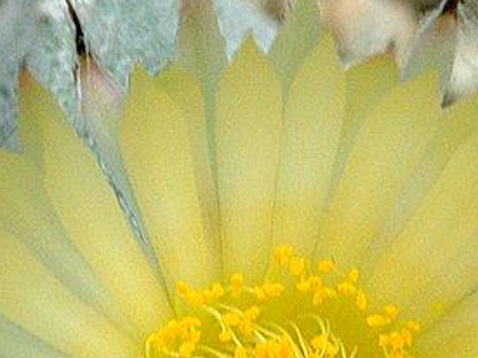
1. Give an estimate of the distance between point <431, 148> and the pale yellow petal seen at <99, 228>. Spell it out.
eighteen millimetres
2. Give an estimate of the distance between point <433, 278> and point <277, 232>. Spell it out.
nine millimetres
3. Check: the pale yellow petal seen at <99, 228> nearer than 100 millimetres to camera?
no
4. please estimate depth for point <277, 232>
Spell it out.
one hundred forty-five millimetres
